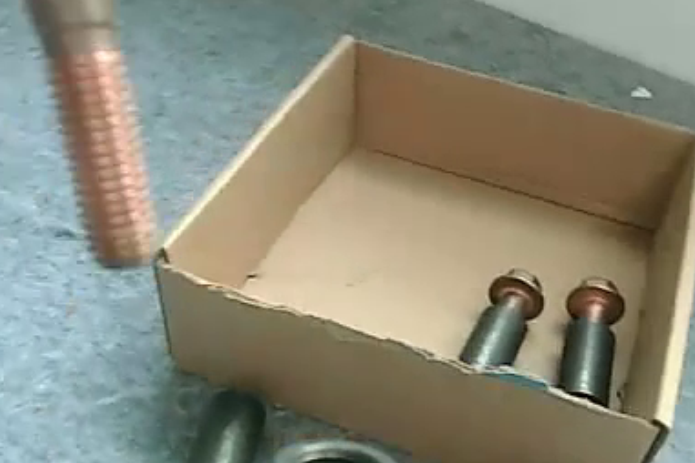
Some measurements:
The estimated width of the cardboard box at (327, 272) is 0.15 m.
